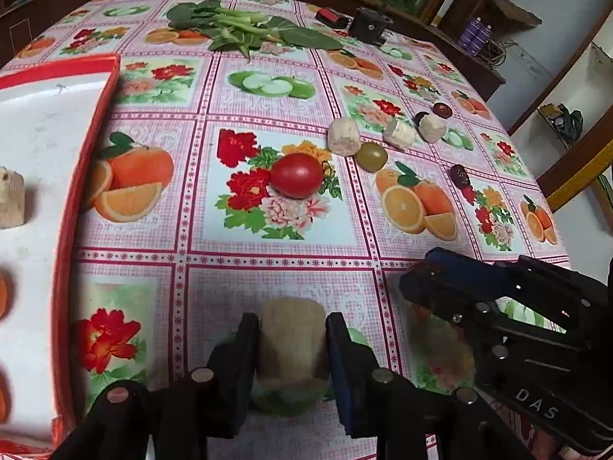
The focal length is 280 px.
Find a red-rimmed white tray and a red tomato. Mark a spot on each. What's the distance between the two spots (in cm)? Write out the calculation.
Red-rimmed white tray: pixel (64, 110), depth ≈ 16.5 cm
Red tomato: pixel (295, 173), depth ≈ 16.9 cm
Gap across the image ≈ 21.2 cm
Depth gap = 16.9 - 16.5 = 0.4 cm
Distance = sqrt(gap across the image^2 + depth gap^2) = sqrt(21.2^2 + 0.4^2) = 21.2 cm
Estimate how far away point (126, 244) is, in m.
0.141
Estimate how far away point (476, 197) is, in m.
0.263
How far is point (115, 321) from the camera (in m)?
0.121
